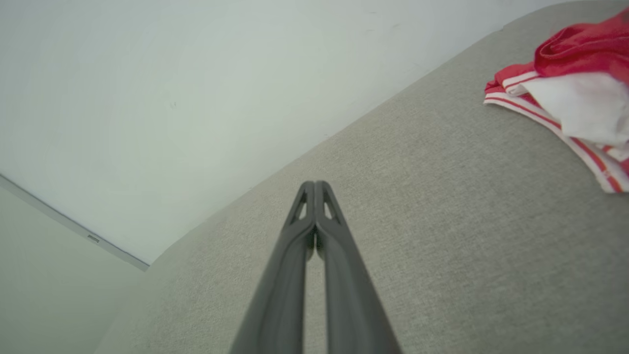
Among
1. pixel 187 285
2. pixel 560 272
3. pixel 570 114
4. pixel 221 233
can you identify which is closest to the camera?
pixel 560 272

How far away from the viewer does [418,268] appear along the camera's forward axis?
181mm

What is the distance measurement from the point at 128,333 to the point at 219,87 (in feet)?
1.824

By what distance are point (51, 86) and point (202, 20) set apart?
19.38 inches

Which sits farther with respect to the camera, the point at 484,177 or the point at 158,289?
the point at 158,289

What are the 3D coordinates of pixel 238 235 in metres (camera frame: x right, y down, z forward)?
(-0.126, 0.106, 0.406)

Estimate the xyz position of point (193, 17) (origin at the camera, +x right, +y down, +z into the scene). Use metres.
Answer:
(-0.264, -0.343, 0.519)

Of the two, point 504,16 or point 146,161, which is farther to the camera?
point 146,161

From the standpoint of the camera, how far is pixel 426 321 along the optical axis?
0.515 feet

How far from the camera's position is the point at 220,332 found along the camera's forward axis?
26.8cm

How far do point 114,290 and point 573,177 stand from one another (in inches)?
53.63

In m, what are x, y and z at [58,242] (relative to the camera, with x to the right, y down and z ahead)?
(-0.972, 0.266, 0.865)

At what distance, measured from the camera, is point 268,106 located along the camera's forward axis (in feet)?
2.046

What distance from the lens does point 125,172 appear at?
2.516 ft

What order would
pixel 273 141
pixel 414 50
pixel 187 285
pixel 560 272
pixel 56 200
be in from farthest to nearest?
pixel 56 200
pixel 273 141
pixel 414 50
pixel 187 285
pixel 560 272

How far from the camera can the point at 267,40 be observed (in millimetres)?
539

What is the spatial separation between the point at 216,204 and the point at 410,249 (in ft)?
2.453

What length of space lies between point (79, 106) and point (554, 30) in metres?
1.025

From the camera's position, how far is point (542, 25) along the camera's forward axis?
0.301 meters

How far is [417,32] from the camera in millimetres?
515

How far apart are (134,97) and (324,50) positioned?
514 millimetres

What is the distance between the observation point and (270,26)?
52.5cm

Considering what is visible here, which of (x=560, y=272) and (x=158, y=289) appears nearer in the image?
(x=560, y=272)
